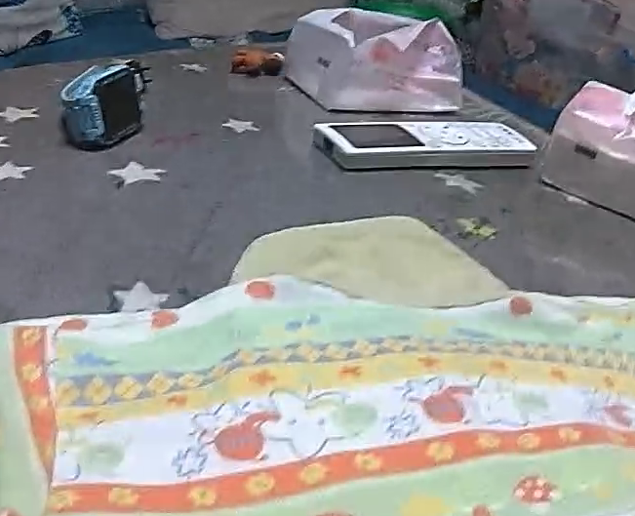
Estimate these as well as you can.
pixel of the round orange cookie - Not visible
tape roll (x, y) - Not in this picture
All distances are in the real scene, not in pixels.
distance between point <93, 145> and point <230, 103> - 12.2 cm
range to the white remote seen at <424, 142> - 46.3 cm
